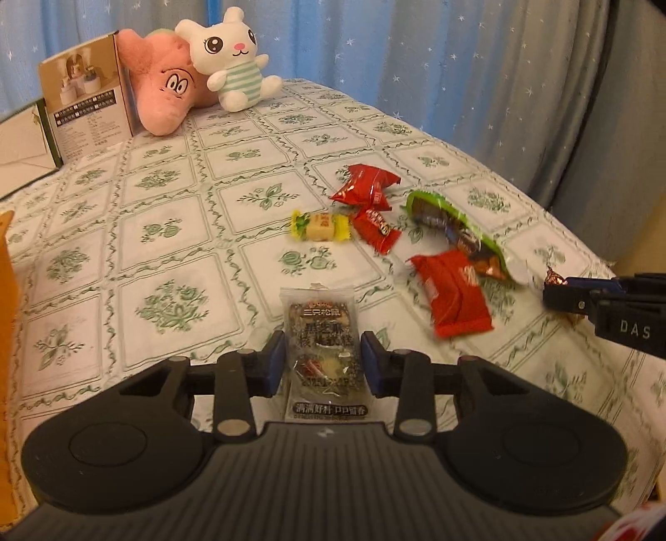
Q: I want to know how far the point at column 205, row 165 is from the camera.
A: 312 millimeters
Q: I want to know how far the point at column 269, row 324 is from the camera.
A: 182 millimeters
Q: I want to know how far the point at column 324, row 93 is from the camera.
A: 516 millimeters
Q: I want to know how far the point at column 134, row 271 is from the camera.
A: 207 millimeters
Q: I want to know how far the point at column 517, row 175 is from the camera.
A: 934 millimeters
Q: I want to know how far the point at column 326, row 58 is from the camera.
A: 652 millimeters
